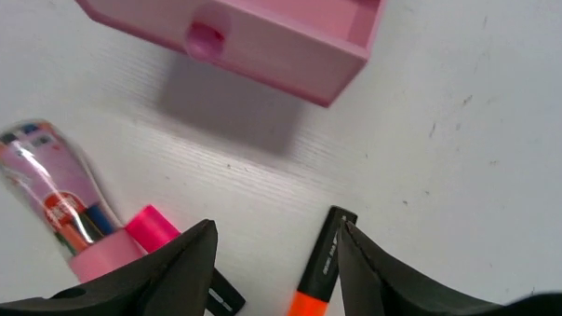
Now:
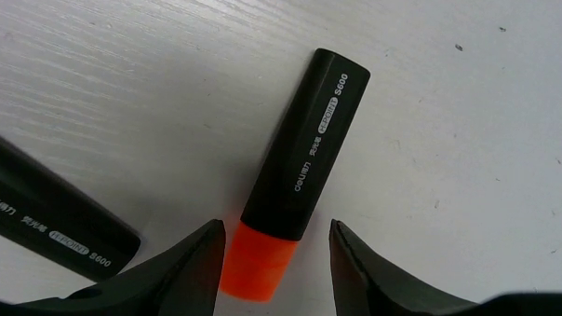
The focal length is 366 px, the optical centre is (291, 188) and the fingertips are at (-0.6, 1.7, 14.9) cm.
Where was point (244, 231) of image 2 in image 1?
[298, 296]
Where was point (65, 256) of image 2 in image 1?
[211, 303]
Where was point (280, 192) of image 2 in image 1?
[316, 273]
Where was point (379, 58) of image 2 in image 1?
[363, 209]
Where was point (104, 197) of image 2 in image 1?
[227, 275]
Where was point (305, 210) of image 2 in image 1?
[330, 283]
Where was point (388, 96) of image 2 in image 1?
[370, 227]
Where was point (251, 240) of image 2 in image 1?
[302, 300]
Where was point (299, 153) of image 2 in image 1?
[324, 253]
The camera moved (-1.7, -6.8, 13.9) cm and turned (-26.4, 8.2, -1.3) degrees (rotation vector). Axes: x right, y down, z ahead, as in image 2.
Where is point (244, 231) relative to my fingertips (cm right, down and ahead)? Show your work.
In image 1: (298, 296)
Lens distortion: small
Without the rotation = (298, 296) rotated by (26.4, -8.2, 1.3) degrees = (244, 123)
Shift in y = 123 - 231 = -108 px
Pixels from centre = 123 - 188 = -65 px
Depth = (focal length · move down - pixels from centre · move ahead) / shift = (366 · (-6.8) - (-65) · 13.9) / (-108) = (-2488.8 - (-903.5)) / (-108) = -1585.3 / (-108) = 14.7 cm
Right of the camera = (x - centre x) · depth / focal length = (244 - 291) · 14.7 / 366 = -1.9 cm
Down from the camera = (y - centre y) · depth / focal length = (231 - 188) · 14.7 / 366 = 1.7 cm
Offset = (right, down, depth) - fingertips = (-1.9, 1.7, 14.7) - (-0.6, 1.7, 14.9) = (-1.3, 0.0, -0.2) cm
If I closed now, would that point be between the fingertips? yes
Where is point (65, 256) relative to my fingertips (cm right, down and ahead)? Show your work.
In image 1: (211, 303)
Lens distortion: small
Without the rotation = (211, 303) rotated by (26.4, -8.2, 1.3) degrees = (156, 129)
Shift in y = 129 - 256 = -127 px
Pixels from centre = 129 - 188 = -59 px
Depth = (focal length · move down - pixels from centre · move ahead) / shift = (366 · (-6.8) - (-59) · 13.9) / (-127) = (-2488.8 - (-820.1)) / (-127) = -1668.7 / (-127) = 13.1 cm
Right of the camera = (x - centre x) · depth / focal length = (65 - 291) · 13.1 / 366 = -8.1 cm
Down from the camera = (y - centre y) · depth / focal length = (256 - 188) · 13.1 / 366 = 2.4 cm
Offset = (right, down, depth) - fingertips = (-8.1, 2.4, 13.1) - (-0.6, 1.7, 14.9) = (-7.5, 0.7, -1.8) cm
If I closed now, would that point be between the fingertips? no
